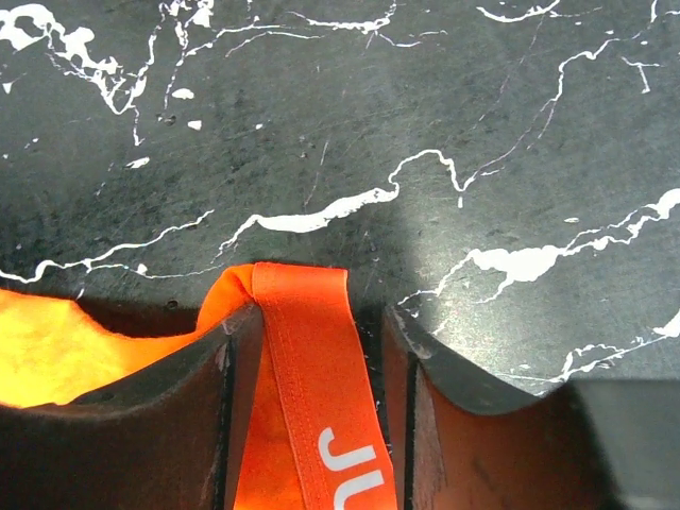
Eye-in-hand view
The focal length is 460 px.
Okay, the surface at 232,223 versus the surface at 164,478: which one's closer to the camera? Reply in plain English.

Should be the surface at 164,478.

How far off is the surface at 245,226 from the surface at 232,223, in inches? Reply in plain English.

~0.2 inches

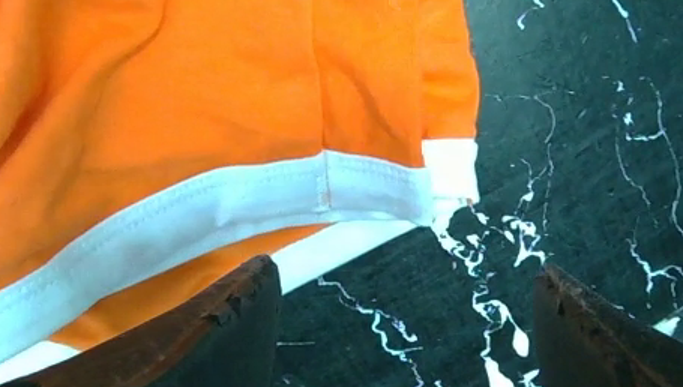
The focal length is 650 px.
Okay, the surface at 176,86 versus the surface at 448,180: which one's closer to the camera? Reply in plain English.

Should be the surface at 176,86.

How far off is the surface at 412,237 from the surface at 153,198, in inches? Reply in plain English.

~3.4 inches

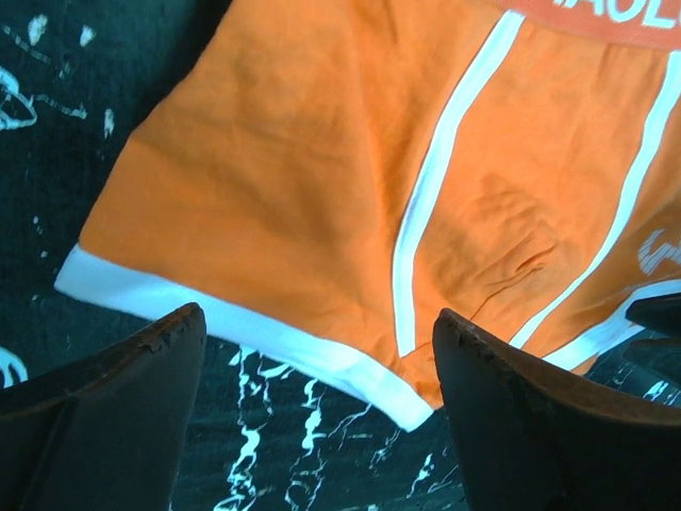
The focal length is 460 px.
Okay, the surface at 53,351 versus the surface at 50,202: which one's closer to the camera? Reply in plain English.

Should be the surface at 50,202.

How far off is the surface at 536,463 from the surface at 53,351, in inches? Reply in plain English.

~6.5 inches

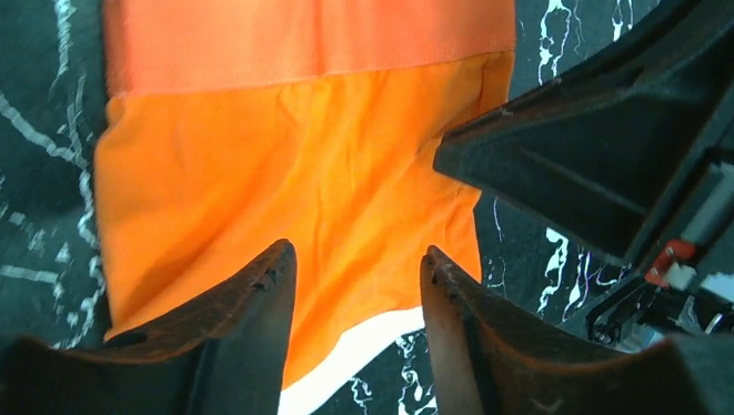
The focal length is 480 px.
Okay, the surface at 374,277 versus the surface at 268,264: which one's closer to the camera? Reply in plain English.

Should be the surface at 268,264.

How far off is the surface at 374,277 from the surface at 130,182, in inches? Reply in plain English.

~4.8 inches

